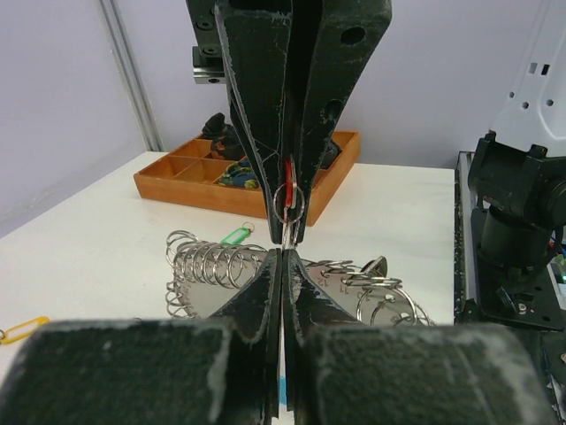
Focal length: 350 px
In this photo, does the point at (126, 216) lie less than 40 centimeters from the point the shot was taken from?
no
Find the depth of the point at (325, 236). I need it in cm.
48.5 centimeters
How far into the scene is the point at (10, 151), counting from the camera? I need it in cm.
60.7 centimeters
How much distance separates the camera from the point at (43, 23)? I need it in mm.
638 millimeters
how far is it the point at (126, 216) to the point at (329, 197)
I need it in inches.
13.7 inches
